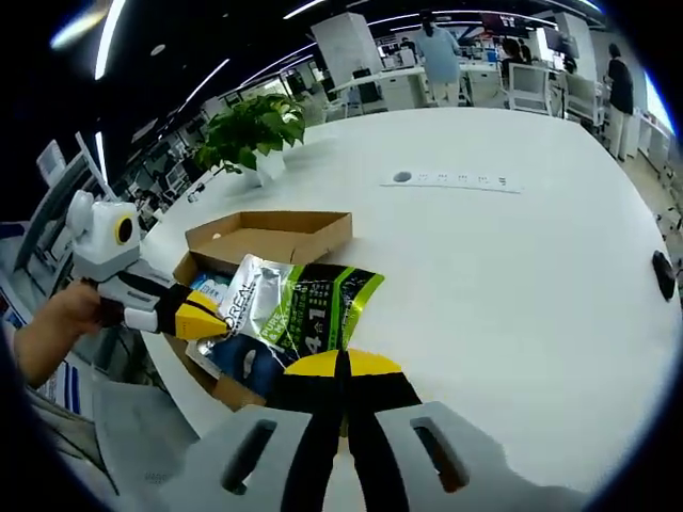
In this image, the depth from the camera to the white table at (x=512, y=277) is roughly 22 cm.
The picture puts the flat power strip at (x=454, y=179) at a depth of 39 cm.
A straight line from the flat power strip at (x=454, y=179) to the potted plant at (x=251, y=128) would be 54 cm long.
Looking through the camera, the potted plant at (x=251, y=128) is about 53 cm away.
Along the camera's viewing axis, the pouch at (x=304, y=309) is 16 cm out.
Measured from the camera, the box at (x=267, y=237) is 41 cm away.
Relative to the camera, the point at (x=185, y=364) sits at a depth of 20 cm.
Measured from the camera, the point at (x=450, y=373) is 19 cm away.
